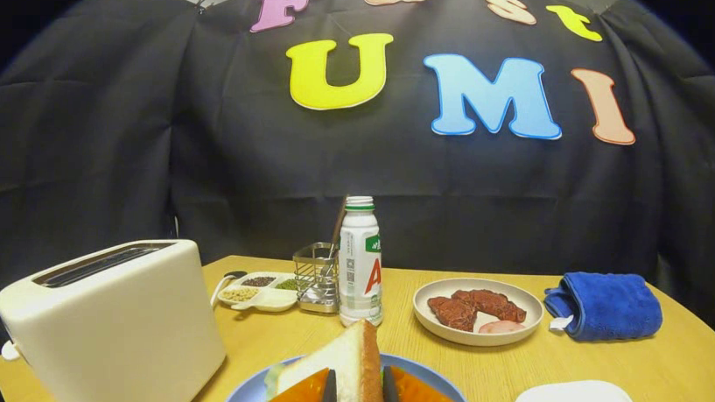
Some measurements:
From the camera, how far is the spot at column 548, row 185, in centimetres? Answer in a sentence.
The spot at column 548, row 185 is at a depth of 59.0 centimeters.

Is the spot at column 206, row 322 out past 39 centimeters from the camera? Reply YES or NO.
NO

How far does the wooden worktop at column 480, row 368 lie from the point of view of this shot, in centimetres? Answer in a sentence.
The depth at the wooden worktop at column 480, row 368 is 24.0 centimeters.

